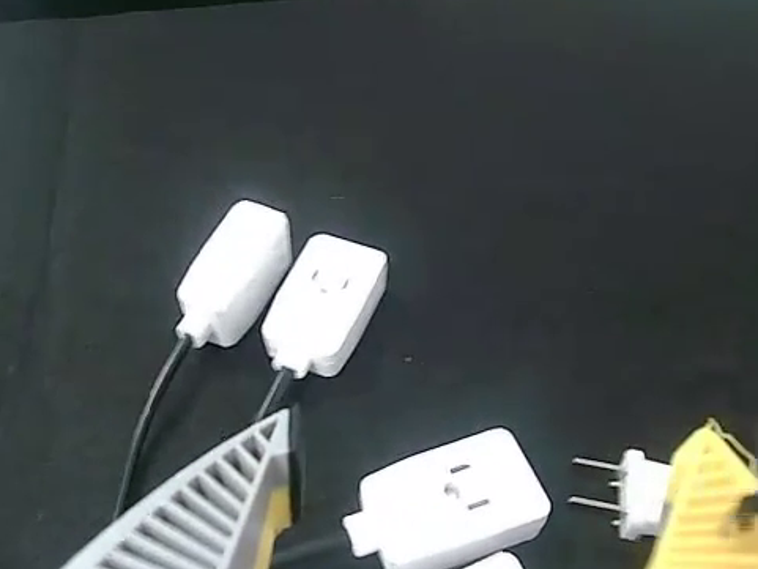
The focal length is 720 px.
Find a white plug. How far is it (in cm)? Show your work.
Pixel: (462, 502)
Opposite edges: (351, 541), (534, 474)
Apparent size = sqrt((534 - 351)**2 + (541 - 474)**2) = 195 px
Physical size ~ 6.1 cm
Distance from the camera = focal length * physical size / apparent size = 720 * 6.1 / 195 = 22.5 cm
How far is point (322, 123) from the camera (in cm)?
38.0
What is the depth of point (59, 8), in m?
0.552
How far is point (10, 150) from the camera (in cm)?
35.9
